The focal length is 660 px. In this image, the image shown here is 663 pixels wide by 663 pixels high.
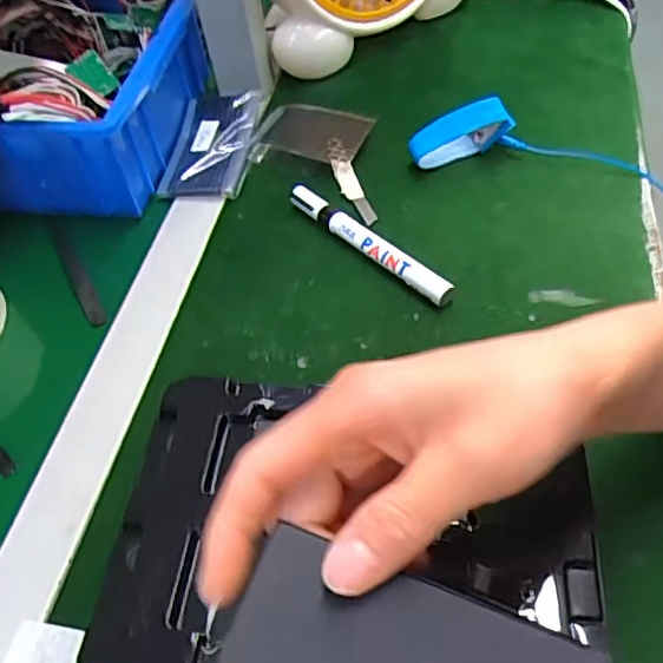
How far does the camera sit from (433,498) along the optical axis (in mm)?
201

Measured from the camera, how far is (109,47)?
488 mm

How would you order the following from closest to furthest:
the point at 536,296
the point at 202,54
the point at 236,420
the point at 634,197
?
the point at 236,420 < the point at 536,296 < the point at 634,197 < the point at 202,54

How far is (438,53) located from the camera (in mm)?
588

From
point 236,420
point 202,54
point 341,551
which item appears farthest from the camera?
point 202,54

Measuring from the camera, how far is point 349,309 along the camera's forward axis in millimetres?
415

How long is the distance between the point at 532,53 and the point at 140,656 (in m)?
0.542

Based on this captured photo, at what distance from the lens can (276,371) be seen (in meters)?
0.391

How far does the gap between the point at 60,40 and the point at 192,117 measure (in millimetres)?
119

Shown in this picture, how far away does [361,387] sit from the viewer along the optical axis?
0.700 ft

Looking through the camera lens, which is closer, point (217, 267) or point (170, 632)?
point (170, 632)

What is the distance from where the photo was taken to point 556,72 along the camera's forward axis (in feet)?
1.779

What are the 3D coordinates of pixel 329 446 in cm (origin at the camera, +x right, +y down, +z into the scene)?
(-0.1, 3.7, 21.2)

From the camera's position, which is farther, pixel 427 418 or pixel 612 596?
pixel 612 596

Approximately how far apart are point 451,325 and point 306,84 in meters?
0.281

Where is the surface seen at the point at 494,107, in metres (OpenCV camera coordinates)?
(0.114, -0.156, 0.457)

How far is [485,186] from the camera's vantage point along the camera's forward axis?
0.473m

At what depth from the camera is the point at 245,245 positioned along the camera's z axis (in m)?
0.463

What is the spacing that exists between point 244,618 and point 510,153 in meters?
0.388

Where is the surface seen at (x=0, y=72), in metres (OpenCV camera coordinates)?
(-0.245, -0.192, 0.485)

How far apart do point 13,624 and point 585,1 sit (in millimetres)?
666

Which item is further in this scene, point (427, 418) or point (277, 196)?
point (277, 196)

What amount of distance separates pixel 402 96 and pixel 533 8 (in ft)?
0.580
